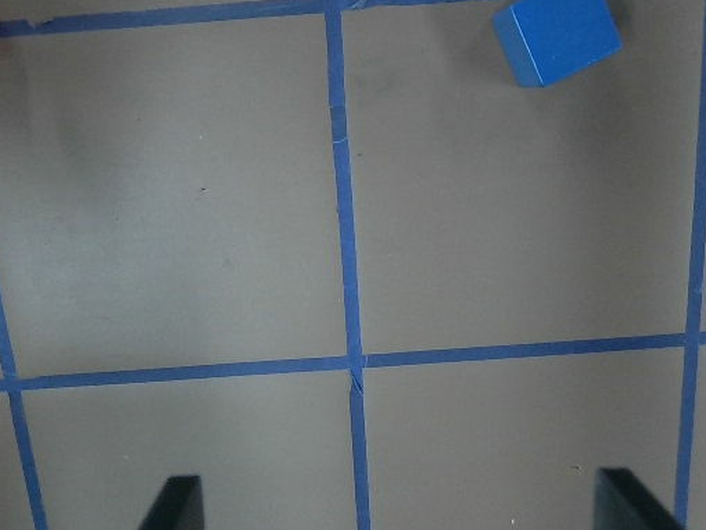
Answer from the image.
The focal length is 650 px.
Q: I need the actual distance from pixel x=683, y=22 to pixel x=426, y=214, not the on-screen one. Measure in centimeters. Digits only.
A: 19.9
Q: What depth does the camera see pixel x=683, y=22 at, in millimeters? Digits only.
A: 402
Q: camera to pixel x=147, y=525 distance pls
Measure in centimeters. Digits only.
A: 12.4
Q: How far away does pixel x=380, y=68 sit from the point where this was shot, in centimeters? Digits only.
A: 40.7
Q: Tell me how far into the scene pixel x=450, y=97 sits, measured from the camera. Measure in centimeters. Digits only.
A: 41.2
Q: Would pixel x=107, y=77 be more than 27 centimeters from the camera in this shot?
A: yes
